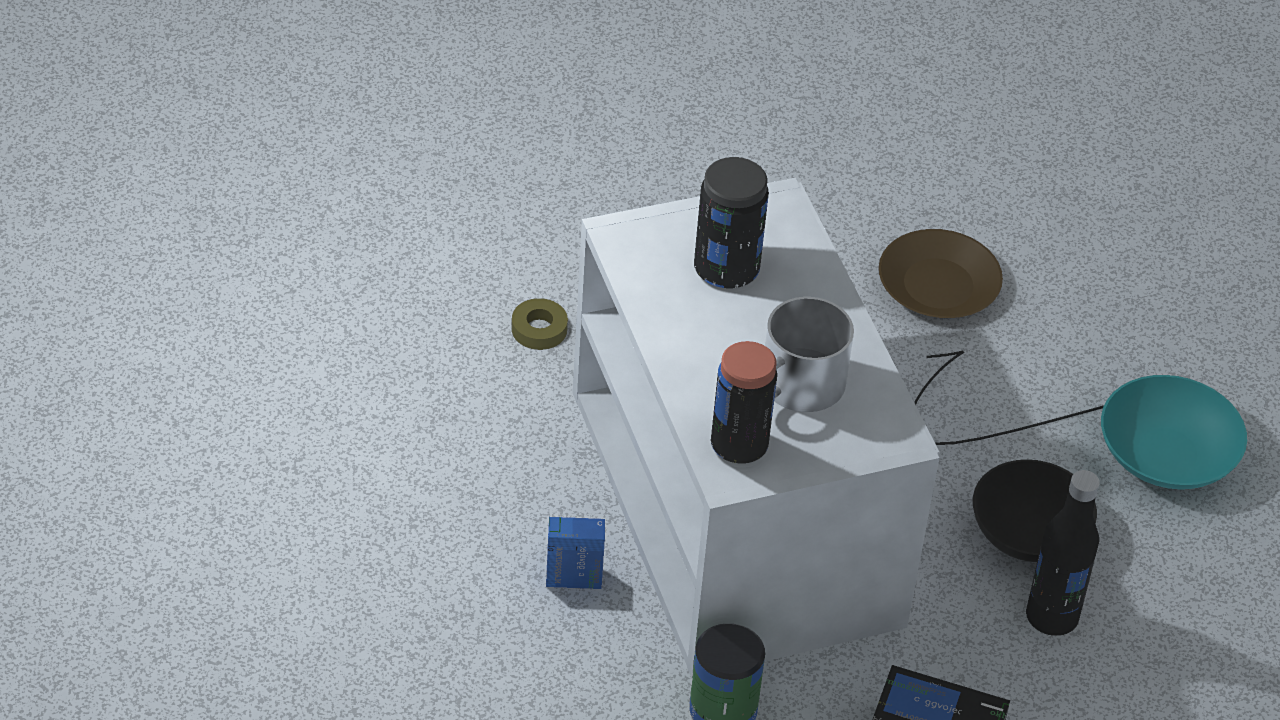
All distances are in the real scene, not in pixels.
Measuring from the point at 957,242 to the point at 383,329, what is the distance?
0.721 metres

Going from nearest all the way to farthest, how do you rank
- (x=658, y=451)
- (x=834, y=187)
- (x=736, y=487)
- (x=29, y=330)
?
(x=736, y=487) < (x=658, y=451) < (x=29, y=330) < (x=834, y=187)

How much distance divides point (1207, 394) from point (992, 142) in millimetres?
509

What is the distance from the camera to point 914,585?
3346 mm

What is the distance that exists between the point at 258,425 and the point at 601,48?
0.785 m

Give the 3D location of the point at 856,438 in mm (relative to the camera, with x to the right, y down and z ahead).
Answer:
(227, 82, 3202)

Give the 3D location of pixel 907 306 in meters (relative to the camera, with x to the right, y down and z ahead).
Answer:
(0.324, -0.065, 3.707)

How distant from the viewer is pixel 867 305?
3736 mm

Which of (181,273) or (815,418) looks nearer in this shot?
(815,418)

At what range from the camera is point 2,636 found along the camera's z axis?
10.919 ft

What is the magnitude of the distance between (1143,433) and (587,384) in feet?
2.163

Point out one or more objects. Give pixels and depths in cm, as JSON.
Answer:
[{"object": "bowl", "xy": [1173, 431], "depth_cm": 361.6}]

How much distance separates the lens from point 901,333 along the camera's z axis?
12.161 ft

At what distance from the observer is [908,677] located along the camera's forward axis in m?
3.274

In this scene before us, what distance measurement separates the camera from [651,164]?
388.4 centimetres

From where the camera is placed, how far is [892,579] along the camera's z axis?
3324mm

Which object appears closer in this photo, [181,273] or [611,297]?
[611,297]

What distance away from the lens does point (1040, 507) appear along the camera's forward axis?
3523 mm
